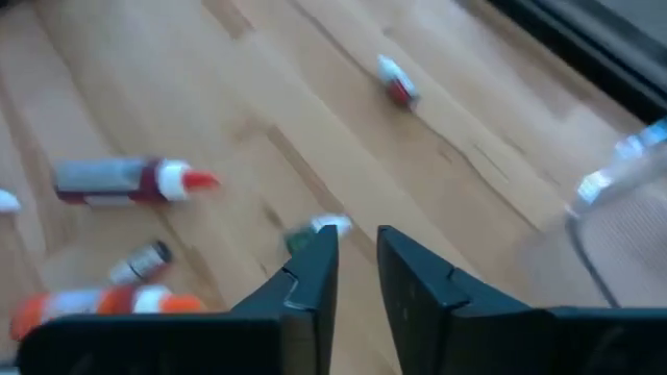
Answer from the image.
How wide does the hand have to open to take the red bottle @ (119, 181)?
3.4 cm
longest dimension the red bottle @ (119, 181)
11.9 cm
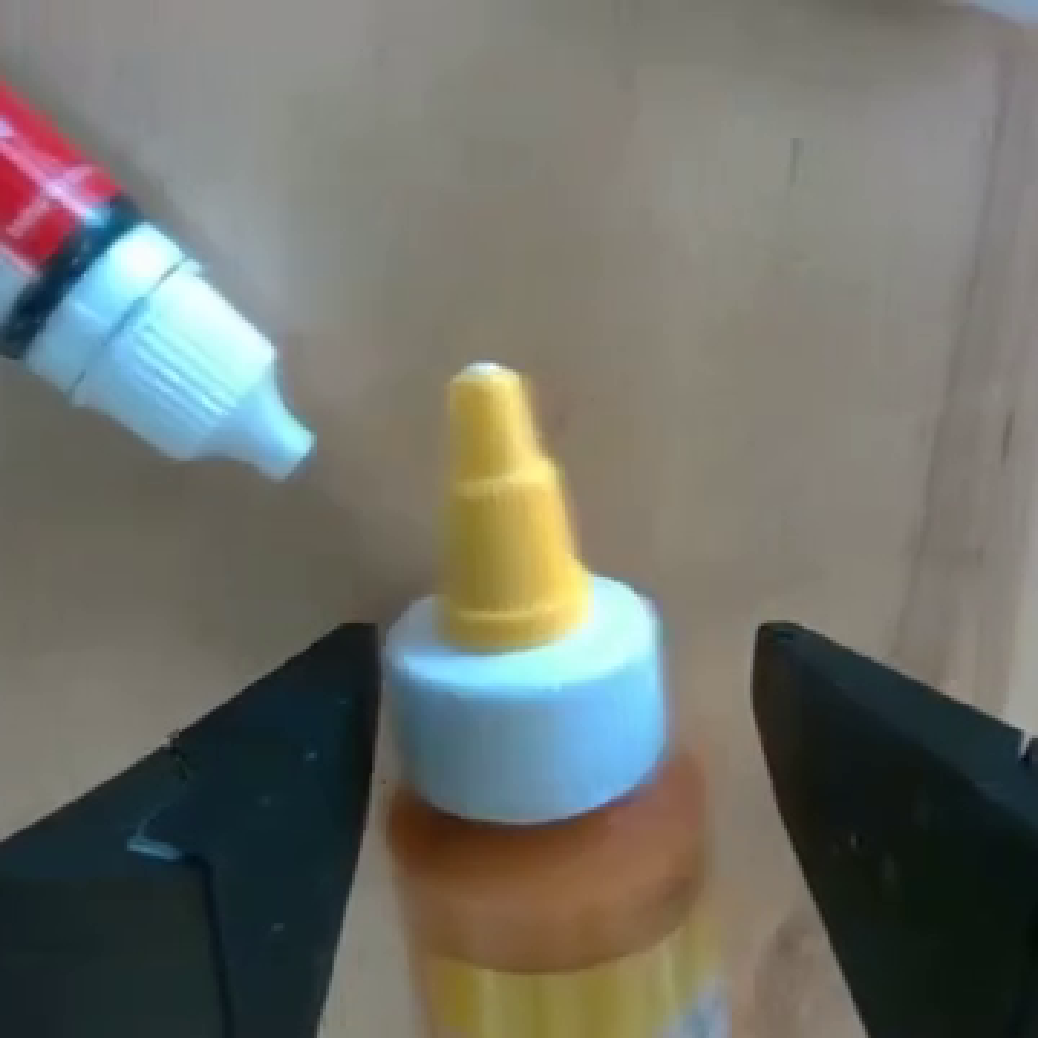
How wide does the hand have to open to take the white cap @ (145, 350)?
1.5 cm
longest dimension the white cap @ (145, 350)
2.6 cm
